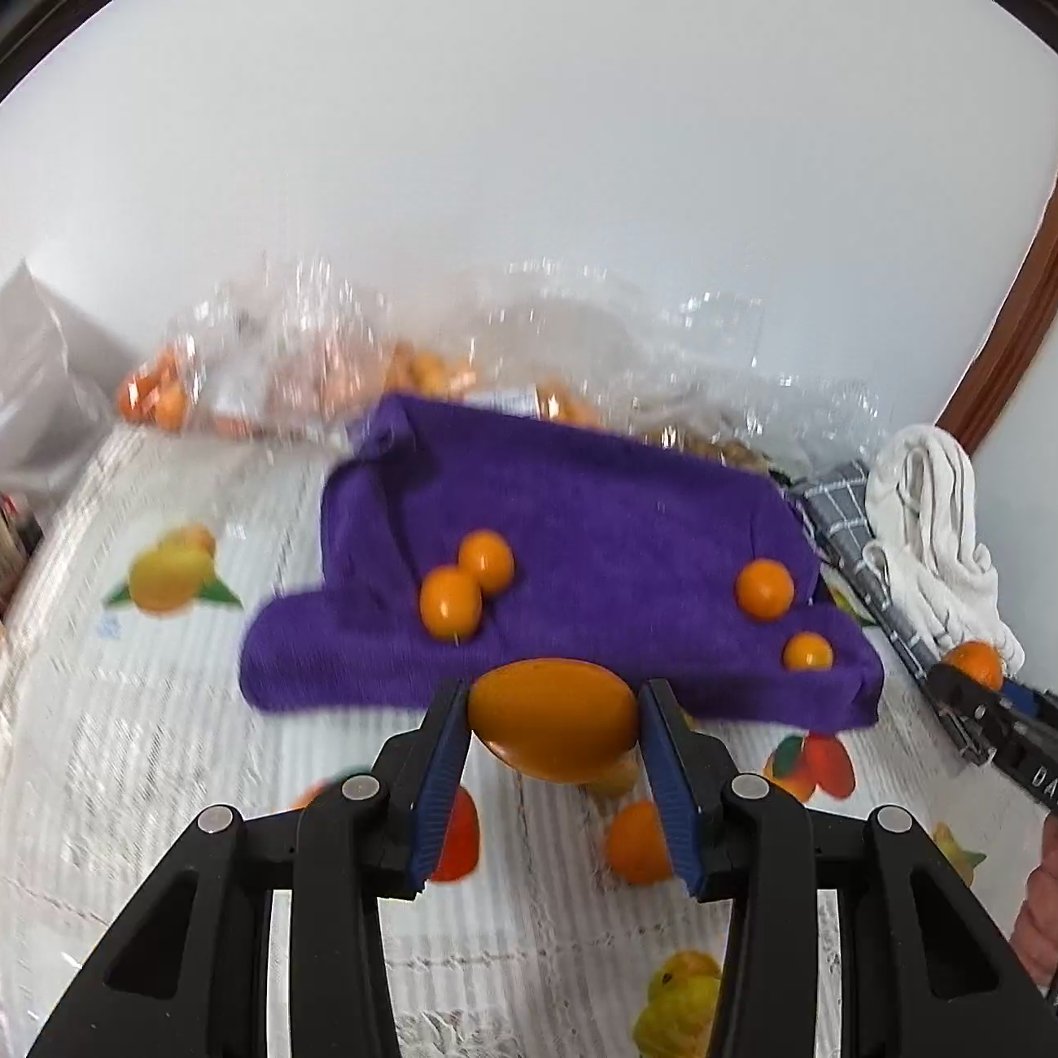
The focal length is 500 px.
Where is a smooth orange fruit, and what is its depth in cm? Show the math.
Location: (555, 718)
Edge pixels: (541, 780), (571, 660)
Span in pixels = √((571 - 541)² + (780 - 660)²) = 124 px
True span ≈ 2.9 cm
Distance from the camera = focal length × true span / span in pixels = 500 × 2.9 / 124 = 11.7 cm
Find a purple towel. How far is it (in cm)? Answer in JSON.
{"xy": [563, 521], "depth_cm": 33.8}
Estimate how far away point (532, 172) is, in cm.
31.4
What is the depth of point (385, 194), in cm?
30.8
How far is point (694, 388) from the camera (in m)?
0.402
